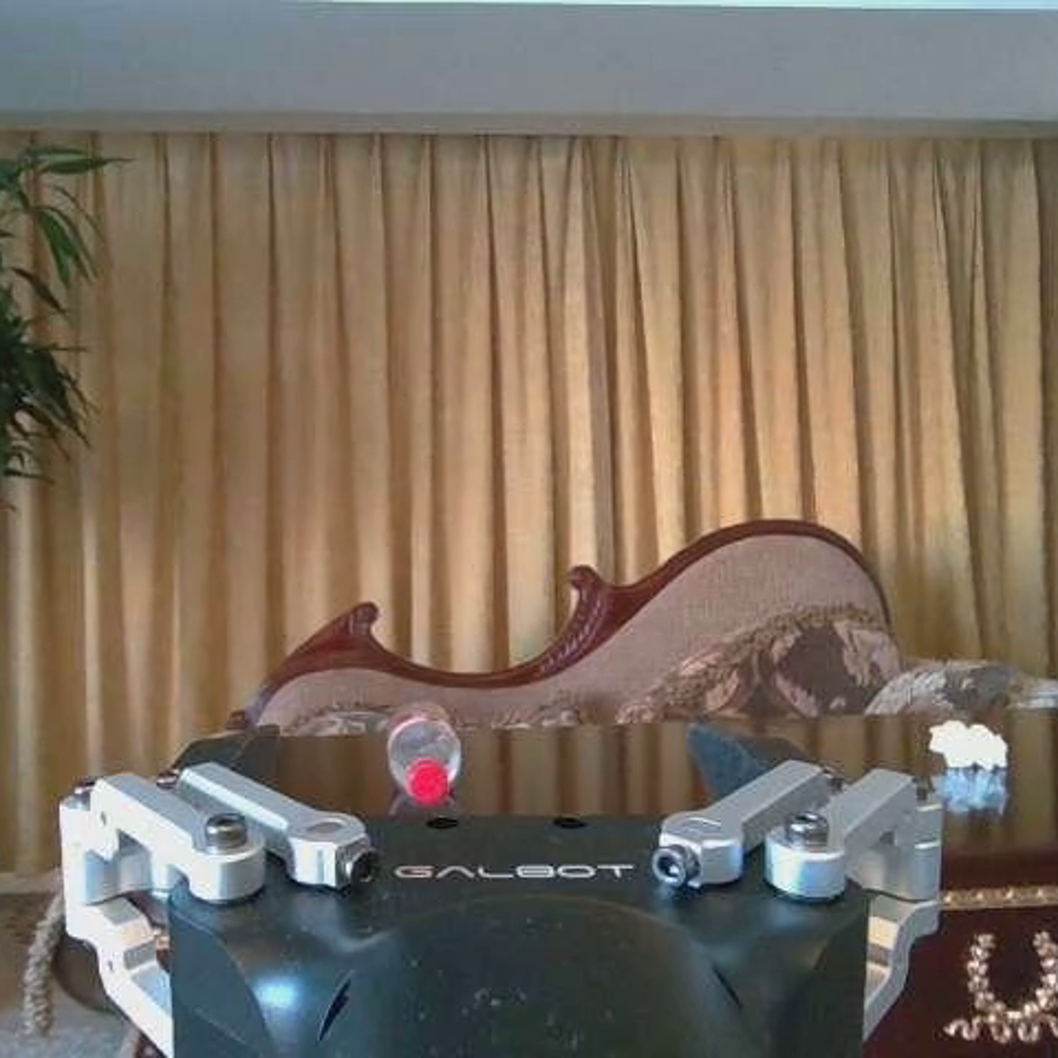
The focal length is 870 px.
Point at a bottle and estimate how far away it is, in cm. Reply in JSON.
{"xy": [422, 739], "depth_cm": 78.9}
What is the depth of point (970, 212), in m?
2.906
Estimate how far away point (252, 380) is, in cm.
270.6
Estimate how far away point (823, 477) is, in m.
2.837
